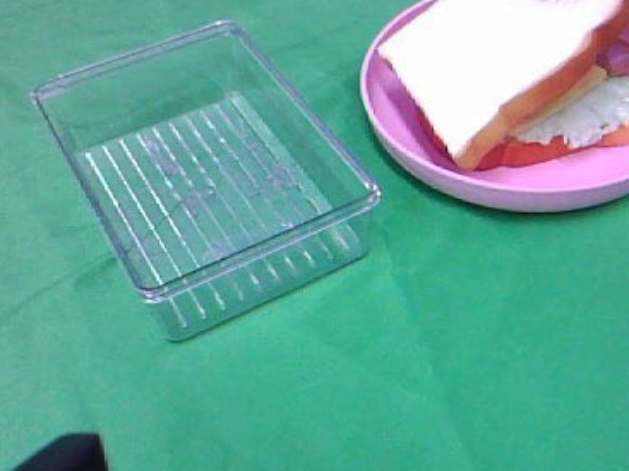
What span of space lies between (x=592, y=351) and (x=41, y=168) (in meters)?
0.350

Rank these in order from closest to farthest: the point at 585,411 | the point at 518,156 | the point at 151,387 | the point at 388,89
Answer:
the point at 585,411, the point at 151,387, the point at 518,156, the point at 388,89

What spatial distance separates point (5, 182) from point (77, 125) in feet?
0.182

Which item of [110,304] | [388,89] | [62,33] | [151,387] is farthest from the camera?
[62,33]

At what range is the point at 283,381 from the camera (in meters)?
0.423

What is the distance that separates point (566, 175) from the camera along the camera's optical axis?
497mm

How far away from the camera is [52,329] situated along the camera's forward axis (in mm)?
458

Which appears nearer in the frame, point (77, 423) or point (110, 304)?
point (77, 423)

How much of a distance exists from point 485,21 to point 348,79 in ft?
0.400

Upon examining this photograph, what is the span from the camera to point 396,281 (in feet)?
1.508

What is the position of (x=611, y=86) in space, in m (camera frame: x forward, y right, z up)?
(0.516, 0.183, 0.092)

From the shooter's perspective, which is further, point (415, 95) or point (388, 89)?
point (388, 89)

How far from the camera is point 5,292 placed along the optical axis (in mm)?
479

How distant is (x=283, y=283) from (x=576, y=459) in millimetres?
175

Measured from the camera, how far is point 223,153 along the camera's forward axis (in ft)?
1.774

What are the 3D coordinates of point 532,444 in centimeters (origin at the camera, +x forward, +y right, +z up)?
(38.7, 10.2, -9.8)

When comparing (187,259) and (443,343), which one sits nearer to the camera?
(443,343)

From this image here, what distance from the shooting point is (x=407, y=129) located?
1.749 ft

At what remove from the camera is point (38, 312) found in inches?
18.36

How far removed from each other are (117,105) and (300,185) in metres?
0.133

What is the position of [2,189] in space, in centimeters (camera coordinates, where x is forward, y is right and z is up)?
(53.6, -18.9, 2.8)

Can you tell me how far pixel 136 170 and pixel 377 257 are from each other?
0.167 metres

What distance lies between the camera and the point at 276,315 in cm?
45.1
